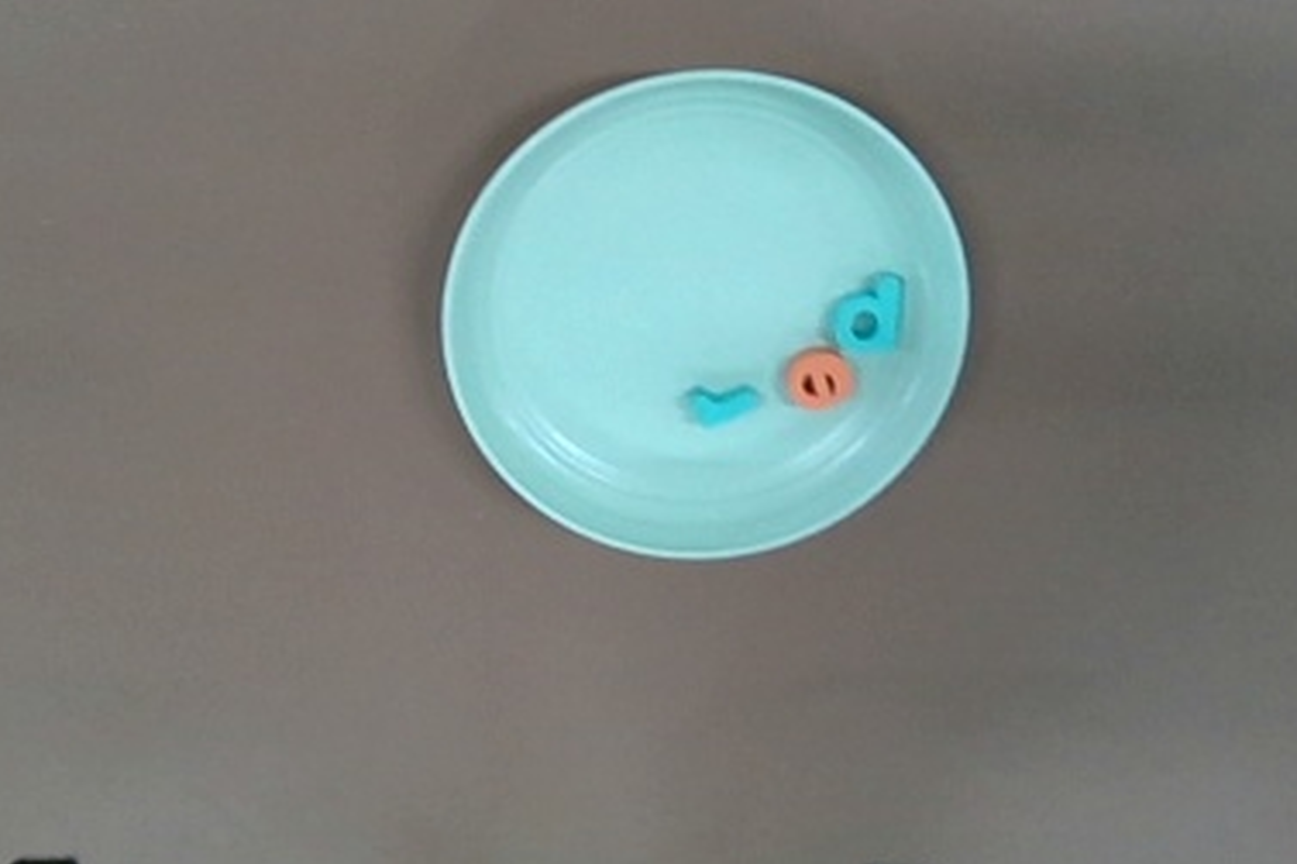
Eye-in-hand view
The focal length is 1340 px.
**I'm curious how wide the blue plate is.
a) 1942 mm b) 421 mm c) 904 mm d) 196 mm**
d

